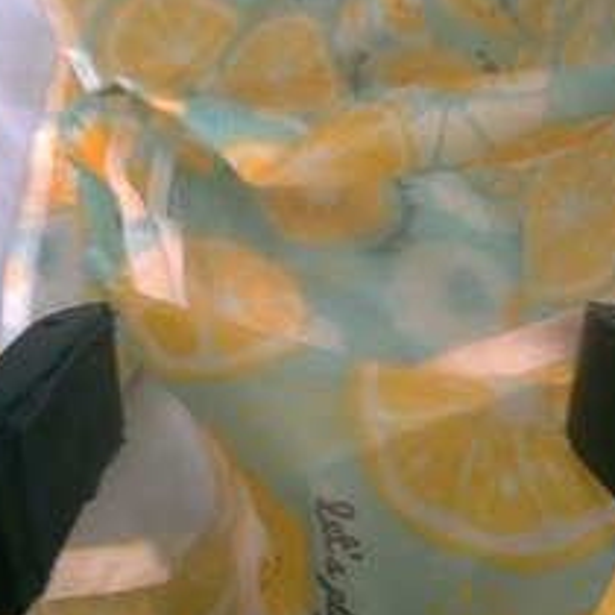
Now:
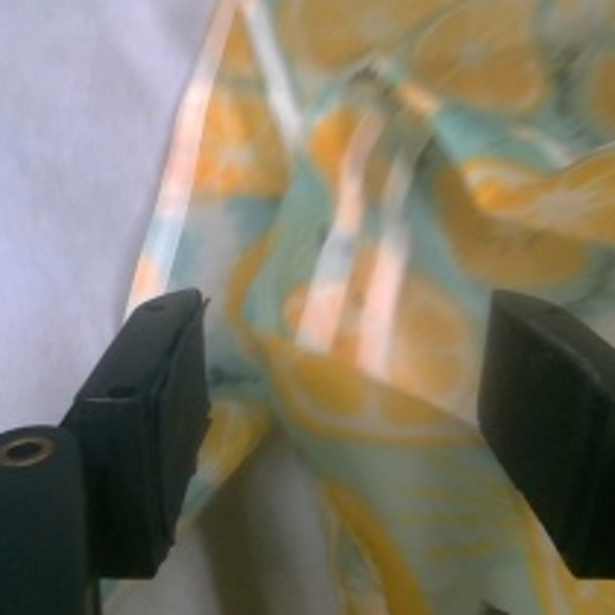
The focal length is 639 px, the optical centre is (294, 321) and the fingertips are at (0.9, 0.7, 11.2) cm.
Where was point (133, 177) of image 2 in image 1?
out of view
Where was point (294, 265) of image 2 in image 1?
[111, 241]
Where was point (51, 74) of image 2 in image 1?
out of view
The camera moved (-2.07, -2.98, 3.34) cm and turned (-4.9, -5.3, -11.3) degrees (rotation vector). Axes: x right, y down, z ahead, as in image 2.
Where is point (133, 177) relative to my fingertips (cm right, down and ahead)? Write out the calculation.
Same point in image 1: out of view, so can't triangulate
Estimated depth: about 15.8 cm
Right of the camera = (x - centre x) * depth / focal length = (133 - 294) * 15.8 / 639 = -4.0 cm
Down from the camera = (y - centre y) * depth / focal length = (177 - 321) * 15.8 / 639 = -3.6 cm
From the fingertips = (right, down, depth) - fingertips = (-4.0, -3.6, 15.8) - (0.9, 0.7, 11.2) = (-4.9, -4.3, 4.6) cm
If I closed now, would that point be between the fingertips? no
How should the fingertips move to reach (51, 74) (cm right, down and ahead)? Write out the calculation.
Same point in image 1: out of view, so can't triangulate
Estimated depth: about 16.7 cm
Right of the camera = (x - centre x) * depth / focal length = (51 - 294) * 16.7 / 639 = -6.4 cm
Down from the camera = (y - centre y) * depth / focal length = (74 - 321) * 16.7 / 639 = -6.5 cm
From the fingertips = (right, down, depth) - fingertips = (-6.4, -6.5, 16.7) - (0.9, 0.7, 11.2) = (-7.3, -7.2, 5.5) cm
If I closed now, would that point be between the fingertips? no
